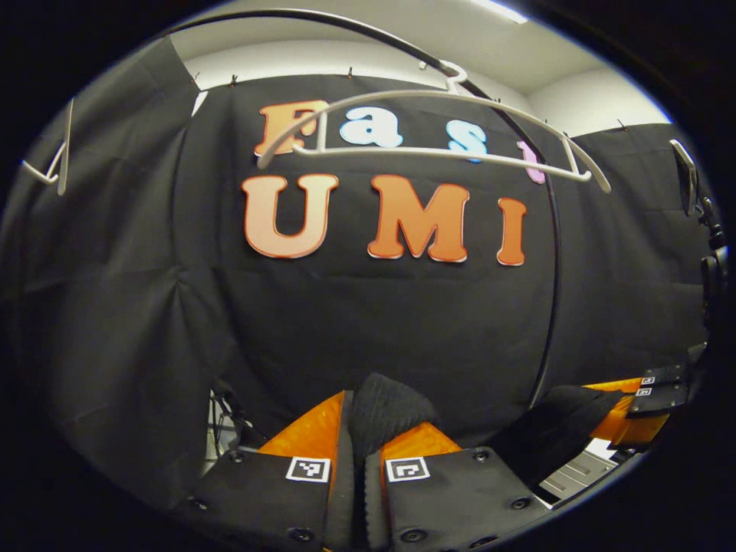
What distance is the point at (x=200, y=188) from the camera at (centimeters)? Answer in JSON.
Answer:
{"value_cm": 66.4}
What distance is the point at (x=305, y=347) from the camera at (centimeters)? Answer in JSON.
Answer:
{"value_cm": 77.8}
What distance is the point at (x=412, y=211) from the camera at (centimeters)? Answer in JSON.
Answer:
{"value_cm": 75.3}
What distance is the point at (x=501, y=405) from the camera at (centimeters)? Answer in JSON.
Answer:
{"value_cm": 78.2}
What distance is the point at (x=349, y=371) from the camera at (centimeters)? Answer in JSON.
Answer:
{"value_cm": 79.9}
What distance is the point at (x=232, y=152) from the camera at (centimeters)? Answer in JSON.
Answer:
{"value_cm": 68.2}
